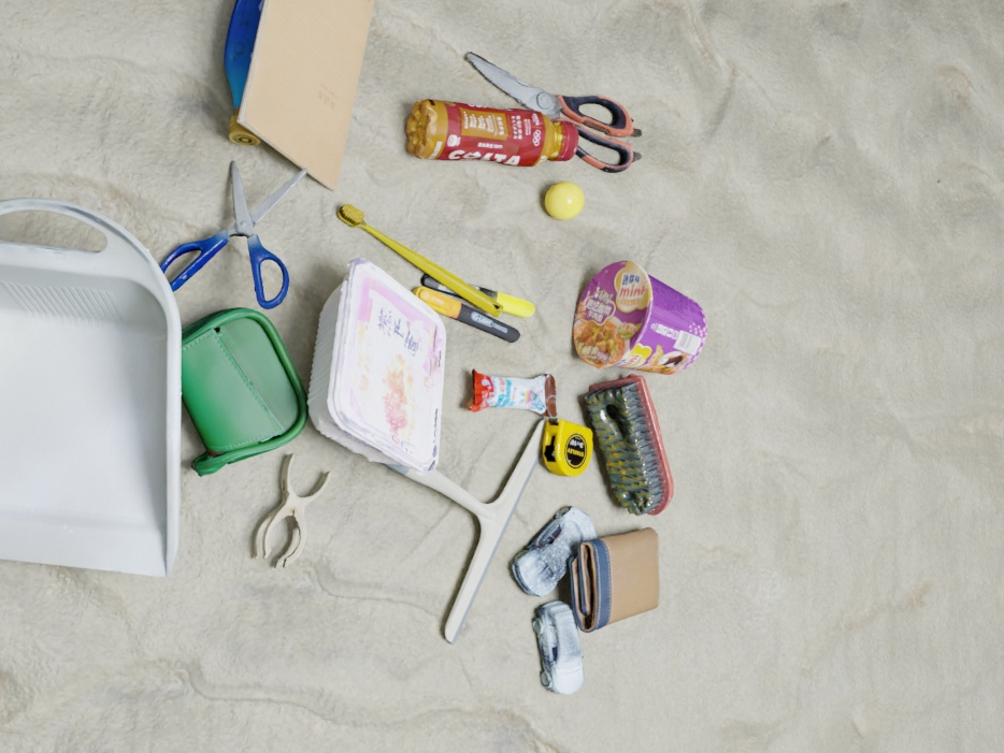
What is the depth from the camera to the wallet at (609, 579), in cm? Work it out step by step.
Edge pixels: (652, 529), (581, 630)
Actual size parallel to the image plane ≈ 12.4 cm
Size in the image = sqrt((652 - 581)^2 + (630 - 529)^2) = 123 px
Focal length ≈ 990 px
Distance from the camera = focal length * actual size / size in the image = 990 * 12.4 / 123 = 99.8 cm
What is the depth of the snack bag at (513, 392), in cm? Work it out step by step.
Edge pixels: (472, 390), (555, 397)
Actual size parallel to the image plane ≈ 8.4 cm
Size in the image = sqrt((555 - 472)^2 + (397 - 390)^2) = 83 px
Distance from the camera = focal length * actual size / size in the image = 990 * 8.4 / 83 = 100.2 cm
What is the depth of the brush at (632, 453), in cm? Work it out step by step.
Edge pixels: (609, 380), (653, 515)
Actual size parallel to the image plane ≈ 14.6 cm
Size in the image = sqrt((653 - 609)^2 + (515 - 380)^2) = 142 px
Distance from the camera = focal length * actual size / size in the image = 990 * 14.6 / 142 = 101.8 cm
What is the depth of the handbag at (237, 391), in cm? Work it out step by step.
Edge pixels: (235, 308), (235, 462)
Actual size parallel to the image plane ≈ 13.6 cm
Size in the image = 462 - 308 = 154 px
Distance from the camera = focal length * actual size / size in the image = 990 * 13.6 / 154 = 87.4 cm
